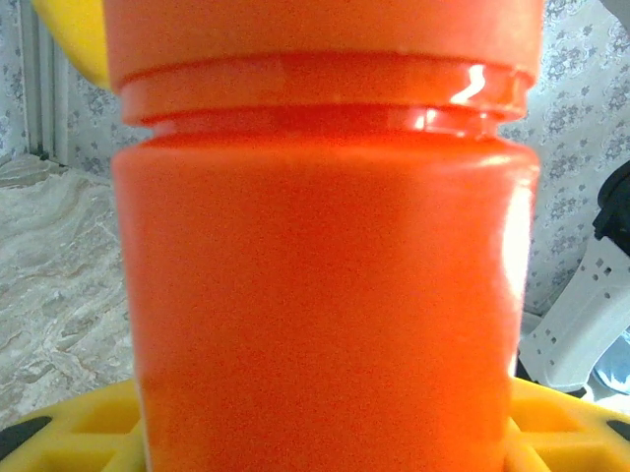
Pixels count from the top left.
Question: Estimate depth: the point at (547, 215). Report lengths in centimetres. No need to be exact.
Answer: 71 centimetres.

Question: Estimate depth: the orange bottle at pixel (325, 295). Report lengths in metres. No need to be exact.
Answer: 0.05 metres.

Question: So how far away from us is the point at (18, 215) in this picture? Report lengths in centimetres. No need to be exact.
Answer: 51 centimetres.

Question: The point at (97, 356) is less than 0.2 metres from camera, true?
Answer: No.

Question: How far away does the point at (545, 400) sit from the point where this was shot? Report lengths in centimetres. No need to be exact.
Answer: 7 centimetres.

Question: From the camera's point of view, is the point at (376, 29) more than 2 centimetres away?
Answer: Yes.

